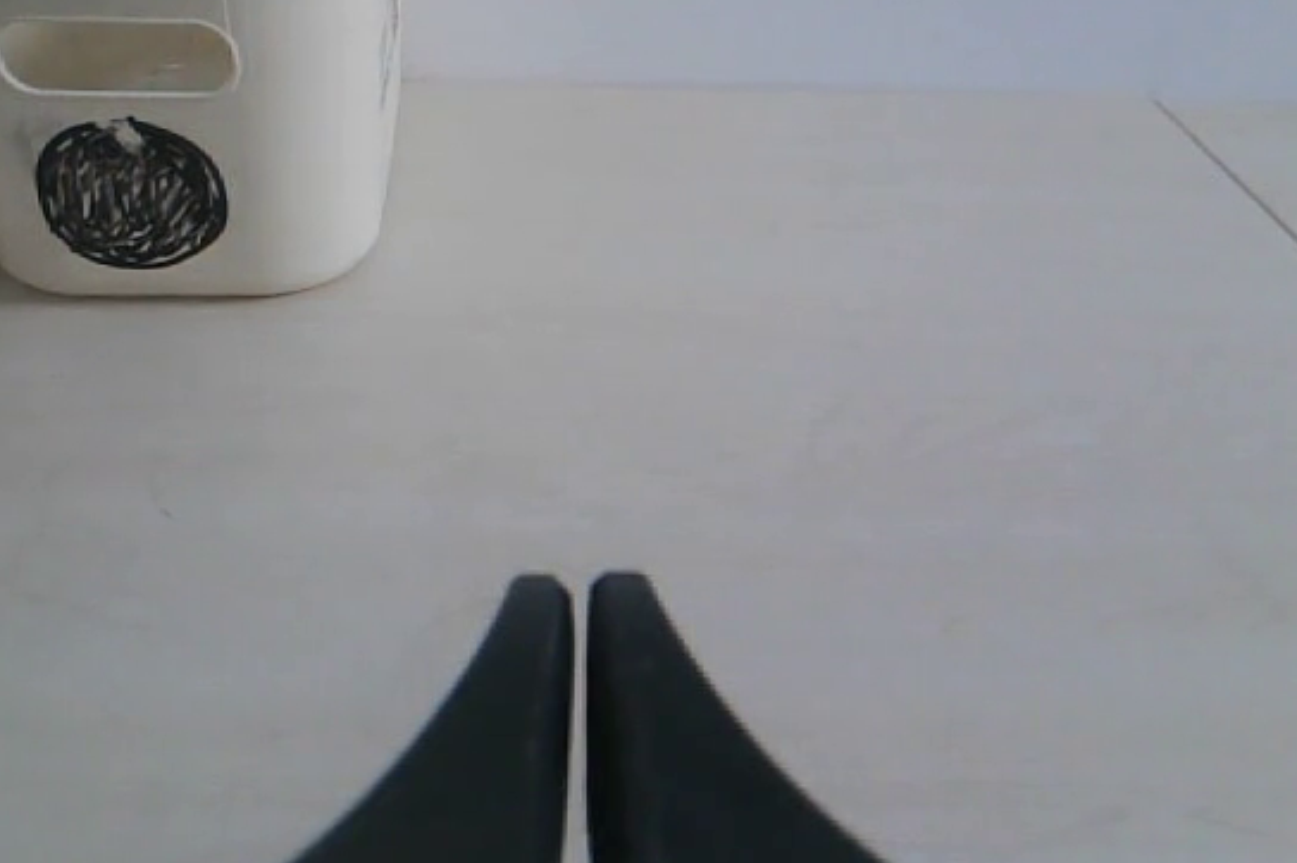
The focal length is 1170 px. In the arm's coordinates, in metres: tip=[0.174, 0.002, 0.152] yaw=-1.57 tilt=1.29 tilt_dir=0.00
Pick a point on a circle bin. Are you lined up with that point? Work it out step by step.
Circle bin: at (149, 3)
Going straight down, the gripper lands: below the picture
Error right in the picture ≈ -0.145 m
Error up in the picture ≈ 0.306 m
Picture right, in the arm's axes = (cos(yaw), sin(yaw)) = (cos(-1.57), sin(-1.57)) = (0.001, -1.000)
Picture up, in the arm's axes = (-sin(yaw), cos(yaw)) = (1.000, 0.001)
Move = error right × picture right + error up × picture up = -0.145 × (0.001, -1.000) + 0.306 × (1.000, 0.001) = (0.306, 0.145) m
Goal = tip + move = (0.174, 0.002) + (0.306, 0.145) = (0.480, 0.147) m
Length of the move = √(0.306² + 0.145²) = 0.339 m
Lined up (within 0.02 m)? 0.339 ≥ 0.02, so no
